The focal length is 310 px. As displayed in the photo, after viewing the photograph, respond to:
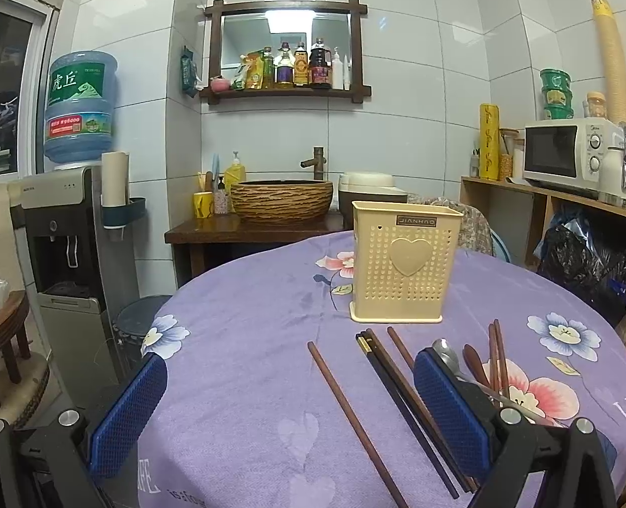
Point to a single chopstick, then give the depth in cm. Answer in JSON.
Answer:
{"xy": [360, 435], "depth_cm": 21.8}

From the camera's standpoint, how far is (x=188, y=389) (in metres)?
0.261

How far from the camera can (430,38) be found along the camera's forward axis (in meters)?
1.207

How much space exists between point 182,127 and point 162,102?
6.83 inches

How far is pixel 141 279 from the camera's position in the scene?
105.7cm

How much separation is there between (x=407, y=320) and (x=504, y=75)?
4.884 ft

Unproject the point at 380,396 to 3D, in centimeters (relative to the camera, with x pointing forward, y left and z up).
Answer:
(26.7, -6.7, -13.4)

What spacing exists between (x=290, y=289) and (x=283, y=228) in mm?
518

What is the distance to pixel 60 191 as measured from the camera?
0.674 meters

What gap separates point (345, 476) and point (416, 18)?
1775 millimetres

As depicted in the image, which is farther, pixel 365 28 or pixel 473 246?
pixel 365 28

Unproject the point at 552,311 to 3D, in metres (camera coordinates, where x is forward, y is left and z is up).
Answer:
(0.411, -0.421, -0.095)

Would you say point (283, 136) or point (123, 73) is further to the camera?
point (283, 136)

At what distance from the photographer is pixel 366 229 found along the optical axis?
0.368 meters

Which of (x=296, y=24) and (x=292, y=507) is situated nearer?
(x=292, y=507)

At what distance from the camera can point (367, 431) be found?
224 mm

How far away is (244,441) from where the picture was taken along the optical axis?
0.684 feet

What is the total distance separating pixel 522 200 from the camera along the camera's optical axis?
45.38 inches
